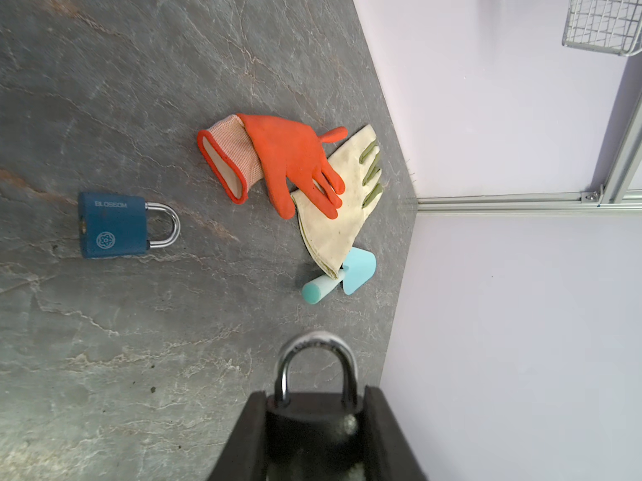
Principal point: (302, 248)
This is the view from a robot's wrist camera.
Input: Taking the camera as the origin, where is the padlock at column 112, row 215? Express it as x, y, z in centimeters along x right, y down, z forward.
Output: -12.5, -1.9, 17.9
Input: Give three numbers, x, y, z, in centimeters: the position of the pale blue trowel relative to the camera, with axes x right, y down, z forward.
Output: 8.2, 3.4, 46.6
